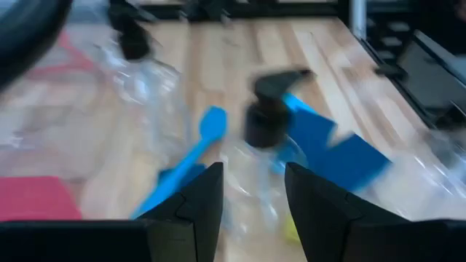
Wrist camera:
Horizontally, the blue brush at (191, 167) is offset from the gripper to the left.
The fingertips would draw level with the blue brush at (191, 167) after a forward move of 16.2 cm.
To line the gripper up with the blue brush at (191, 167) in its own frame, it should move 6.4 cm to the left and 8.4 cm down.
